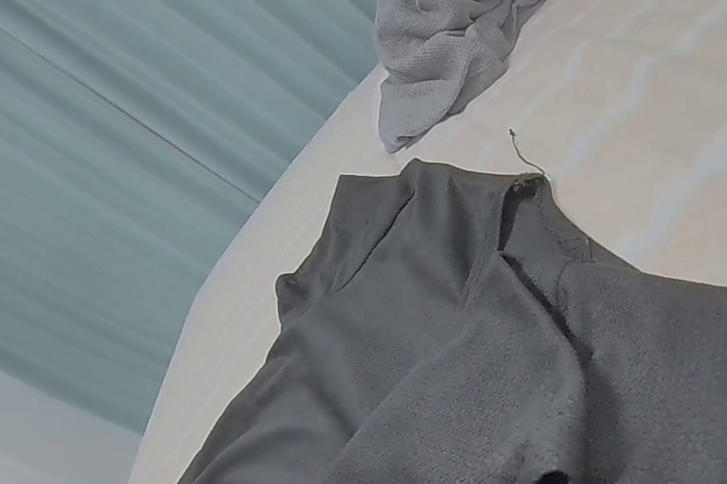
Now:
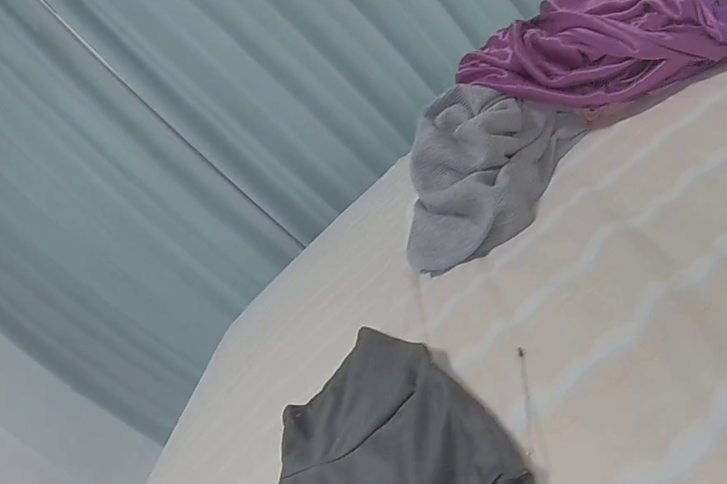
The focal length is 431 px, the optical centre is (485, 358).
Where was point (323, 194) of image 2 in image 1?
[279, 150]
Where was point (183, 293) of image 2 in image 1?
[143, 272]
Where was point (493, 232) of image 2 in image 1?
[467, 83]
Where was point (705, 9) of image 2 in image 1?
out of view
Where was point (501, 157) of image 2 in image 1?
[466, 18]
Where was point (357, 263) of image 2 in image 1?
[323, 178]
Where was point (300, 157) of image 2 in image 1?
[246, 110]
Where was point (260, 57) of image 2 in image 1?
[193, 14]
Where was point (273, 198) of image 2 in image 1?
[223, 157]
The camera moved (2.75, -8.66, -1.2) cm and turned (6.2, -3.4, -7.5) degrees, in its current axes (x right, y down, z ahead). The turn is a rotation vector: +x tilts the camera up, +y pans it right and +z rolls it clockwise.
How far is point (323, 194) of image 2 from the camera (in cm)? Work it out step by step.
Match in image 1: (279, 150)
Lens distortion: too large to triangulate
Depth ≈ 150.3 cm
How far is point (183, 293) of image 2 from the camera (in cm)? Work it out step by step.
Match in image 1: (143, 272)
Lens distortion: too large to triangulate
Depth ≈ 165.2 cm
